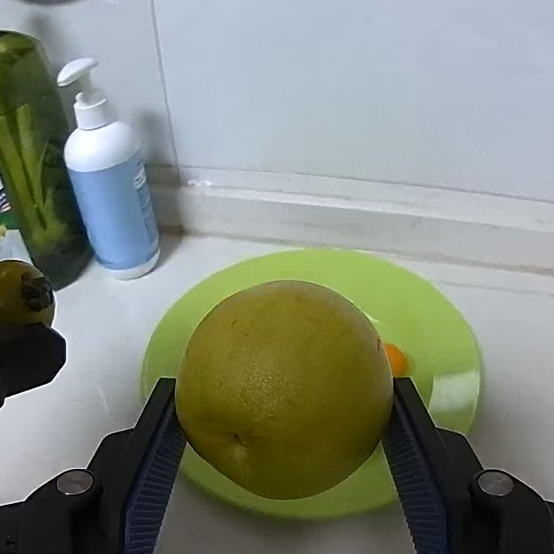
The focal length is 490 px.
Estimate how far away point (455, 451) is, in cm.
8.5
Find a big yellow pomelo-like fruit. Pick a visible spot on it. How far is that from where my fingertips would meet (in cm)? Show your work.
Where the fingertips would meet: pixel (286, 391), depth ≈ 12.9 cm
Big yellow pomelo-like fruit: pixel (283, 385), depth ≈ 9.3 cm
Forward = object depth - fingertip depth = 9.3 - 12.9 = -3.6 cm
Right of the fingertips ≈ -0.1 cm
Down from the fingertips ≈ -1.1 cm
Straight-line distance = sqrt(forward^2 + right^2 + down^2) = sqrt((-3.6)^2 + (-0.1)^2 + (-1.1)^2) = 3.8 cm
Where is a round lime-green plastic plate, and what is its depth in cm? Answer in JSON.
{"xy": [411, 314], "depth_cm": 34.3}
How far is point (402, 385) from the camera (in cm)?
11.1
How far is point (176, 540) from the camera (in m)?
0.234
